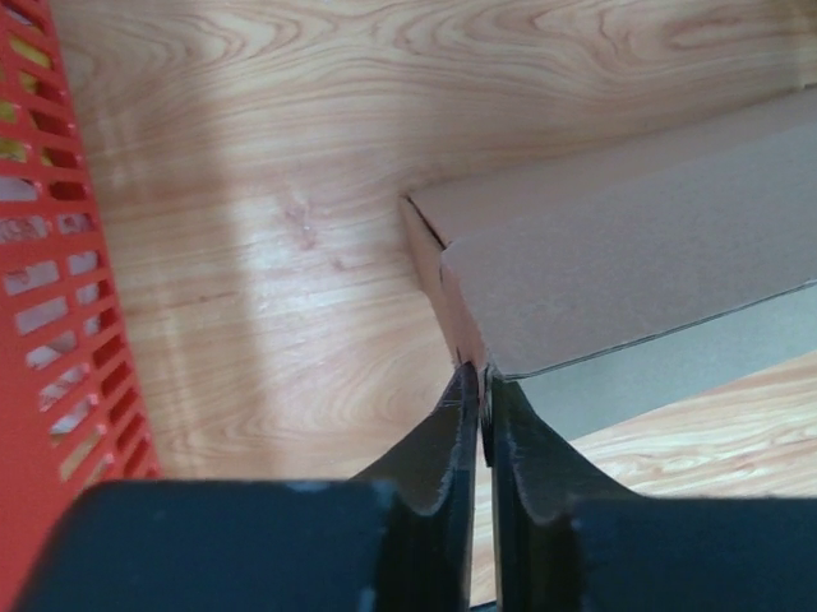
Which way should the gripper move sideways to get away from the basket at (42, 434), left or right? right
To bring the basket at (42, 434) to the box at (641, 268), is the motion to the right or to the left in the image? right
which direction in depth does the basket at (42, 434) travel to get to the box at (641, 268): farther from the camera or closer to it? closer
On the screen, to get to the basket at (42, 434), which vertical direction does the box at (641, 268) need to take? down
